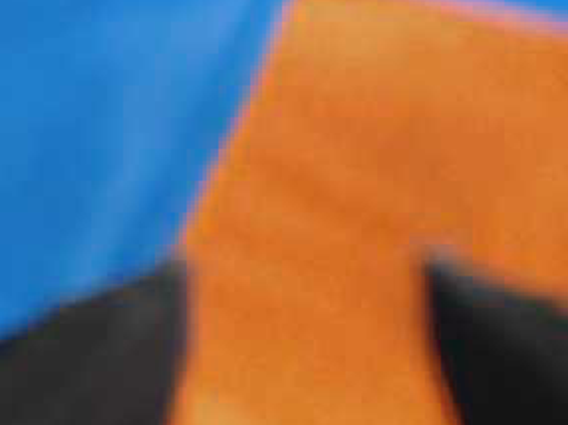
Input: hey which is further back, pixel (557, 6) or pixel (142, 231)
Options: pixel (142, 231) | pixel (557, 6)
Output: pixel (557, 6)
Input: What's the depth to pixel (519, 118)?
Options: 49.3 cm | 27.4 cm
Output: 49.3 cm
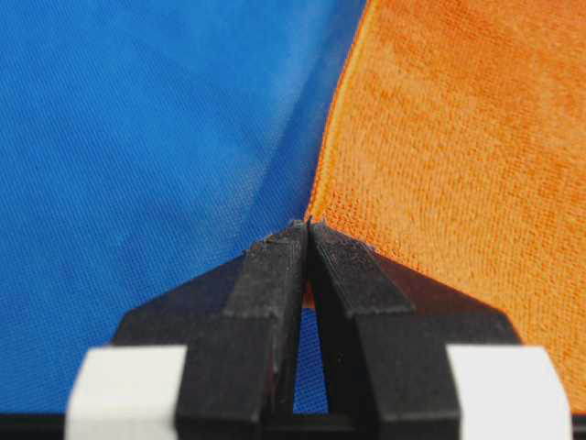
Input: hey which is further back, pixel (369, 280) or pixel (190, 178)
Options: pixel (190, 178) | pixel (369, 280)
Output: pixel (190, 178)
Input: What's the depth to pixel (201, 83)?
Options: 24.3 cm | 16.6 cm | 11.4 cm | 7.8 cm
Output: 24.3 cm
